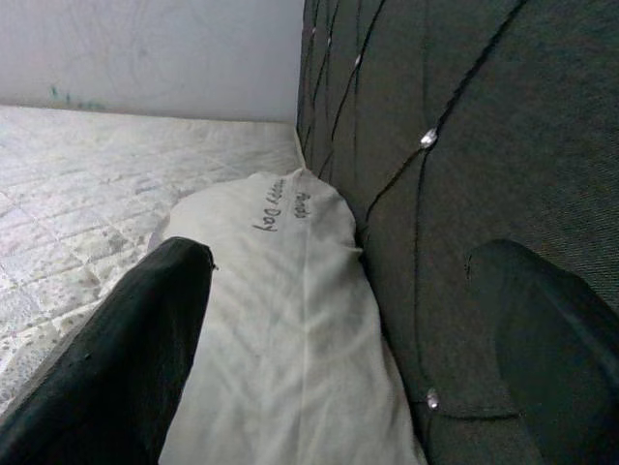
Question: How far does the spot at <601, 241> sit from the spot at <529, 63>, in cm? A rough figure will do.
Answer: A string stretched from the spot at <529, 63> to the spot at <601, 241> would measure 11 cm.

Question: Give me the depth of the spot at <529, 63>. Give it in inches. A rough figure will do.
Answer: Along the camera's viewing axis, the spot at <529, 63> is 9 in out.

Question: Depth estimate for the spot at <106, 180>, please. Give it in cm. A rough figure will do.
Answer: Along the camera's viewing axis, the spot at <106, 180> is 93 cm out.

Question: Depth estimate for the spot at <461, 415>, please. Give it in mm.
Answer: The depth of the spot at <461, 415> is 278 mm.

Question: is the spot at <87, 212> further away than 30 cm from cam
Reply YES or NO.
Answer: YES.

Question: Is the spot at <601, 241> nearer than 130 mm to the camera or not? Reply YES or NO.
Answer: NO.

